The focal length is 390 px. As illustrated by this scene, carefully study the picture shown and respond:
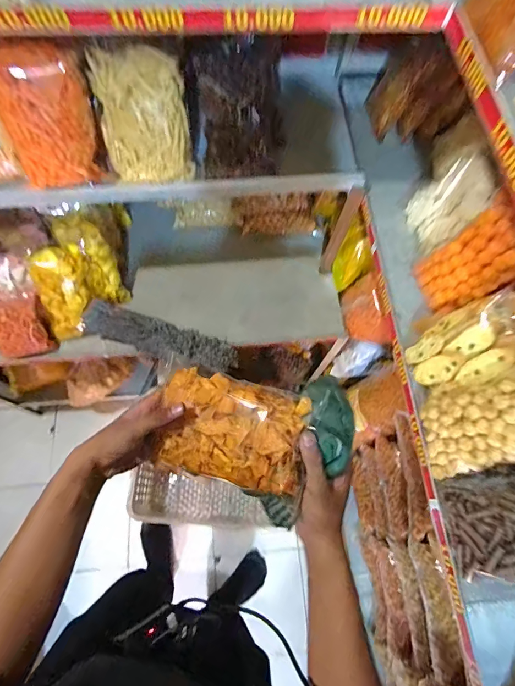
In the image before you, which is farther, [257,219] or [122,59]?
[257,219]

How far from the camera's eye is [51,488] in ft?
1.405

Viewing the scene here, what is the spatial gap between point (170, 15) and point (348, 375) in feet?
2.968

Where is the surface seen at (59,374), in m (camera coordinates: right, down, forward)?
(-0.715, 0.114, 1.401)

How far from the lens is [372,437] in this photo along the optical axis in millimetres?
1050

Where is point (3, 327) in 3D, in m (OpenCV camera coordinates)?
(-0.590, -0.035, 0.902)

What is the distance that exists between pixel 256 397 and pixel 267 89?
0.629 m

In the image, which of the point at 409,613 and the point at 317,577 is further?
the point at 409,613

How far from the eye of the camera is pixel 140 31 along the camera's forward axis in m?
0.488

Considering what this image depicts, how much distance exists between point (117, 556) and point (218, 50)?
140.0cm

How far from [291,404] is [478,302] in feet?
1.356

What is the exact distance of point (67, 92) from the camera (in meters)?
0.650

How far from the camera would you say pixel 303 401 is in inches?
16.71

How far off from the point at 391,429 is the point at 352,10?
0.846m

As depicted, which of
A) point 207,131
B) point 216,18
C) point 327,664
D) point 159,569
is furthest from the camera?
point 159,569

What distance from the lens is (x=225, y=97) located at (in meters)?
0.714

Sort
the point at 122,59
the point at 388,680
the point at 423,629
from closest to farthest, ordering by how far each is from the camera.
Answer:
1. the point at 122,59
2. the point at 423,629
3. the point at 388,680

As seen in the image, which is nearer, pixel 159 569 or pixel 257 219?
pixel 257 219

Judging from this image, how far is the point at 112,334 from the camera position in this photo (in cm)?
92.0

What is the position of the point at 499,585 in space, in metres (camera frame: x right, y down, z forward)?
(0.355, 0.355, 0.569)

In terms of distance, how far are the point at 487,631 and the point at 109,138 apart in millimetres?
1014

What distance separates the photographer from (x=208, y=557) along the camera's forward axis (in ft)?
4.271

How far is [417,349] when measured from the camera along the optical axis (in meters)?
0.663
